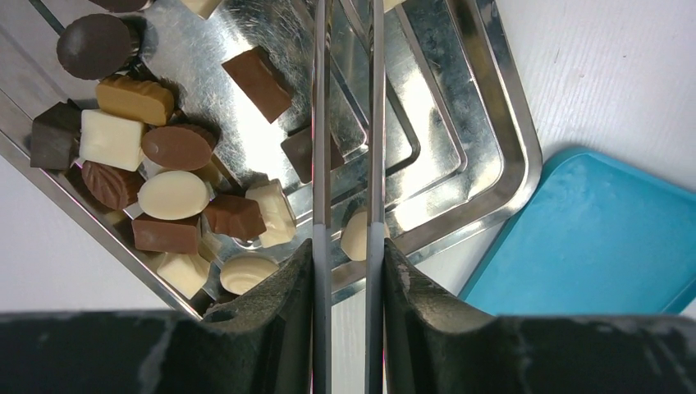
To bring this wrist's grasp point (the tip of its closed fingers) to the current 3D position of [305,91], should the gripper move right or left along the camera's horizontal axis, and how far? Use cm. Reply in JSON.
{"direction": "left", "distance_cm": 2.4}

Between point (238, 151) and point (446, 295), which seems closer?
point (446, 295)

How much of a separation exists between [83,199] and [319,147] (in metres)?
0.163

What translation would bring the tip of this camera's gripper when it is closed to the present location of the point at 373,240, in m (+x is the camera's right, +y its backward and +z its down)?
(0.009, 0.030, -0.005)

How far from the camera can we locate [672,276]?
28.2 cm

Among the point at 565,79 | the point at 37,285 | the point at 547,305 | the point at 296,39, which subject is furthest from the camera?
the point at 547,305

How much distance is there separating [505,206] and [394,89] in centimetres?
10.4

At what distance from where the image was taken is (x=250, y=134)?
0.667ft

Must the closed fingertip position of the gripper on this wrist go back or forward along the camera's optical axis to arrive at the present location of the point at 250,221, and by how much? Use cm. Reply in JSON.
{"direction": "forward", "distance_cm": 4.7}

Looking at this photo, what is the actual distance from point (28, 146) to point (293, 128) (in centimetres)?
13.9

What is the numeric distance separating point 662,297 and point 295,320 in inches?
13.79

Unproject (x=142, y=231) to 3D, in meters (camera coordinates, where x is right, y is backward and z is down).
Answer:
(-0.122, -0.204, 0.019)

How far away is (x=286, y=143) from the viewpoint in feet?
0.617

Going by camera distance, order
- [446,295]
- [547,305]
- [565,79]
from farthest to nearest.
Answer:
[547,305]
[565,79]
[446,295]

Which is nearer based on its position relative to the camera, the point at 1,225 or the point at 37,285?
the point at 1,225

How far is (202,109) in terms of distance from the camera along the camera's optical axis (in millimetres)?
195

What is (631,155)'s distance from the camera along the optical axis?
233 millimetres

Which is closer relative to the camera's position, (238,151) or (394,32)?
(394,32)

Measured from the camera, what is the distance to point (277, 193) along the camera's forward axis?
0.212 m

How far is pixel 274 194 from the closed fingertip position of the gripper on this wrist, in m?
0.078

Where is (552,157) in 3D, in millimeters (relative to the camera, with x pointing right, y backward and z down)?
(128, -227, -26)

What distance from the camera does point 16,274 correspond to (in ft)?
0.752

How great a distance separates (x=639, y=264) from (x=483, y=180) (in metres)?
0.158

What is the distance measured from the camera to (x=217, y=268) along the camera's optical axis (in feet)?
0.786

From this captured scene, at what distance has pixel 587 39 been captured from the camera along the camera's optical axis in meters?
0.198

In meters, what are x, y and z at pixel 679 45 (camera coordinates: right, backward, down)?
(0.189, -0.204, -0.088)

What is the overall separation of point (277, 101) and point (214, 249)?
0.112m
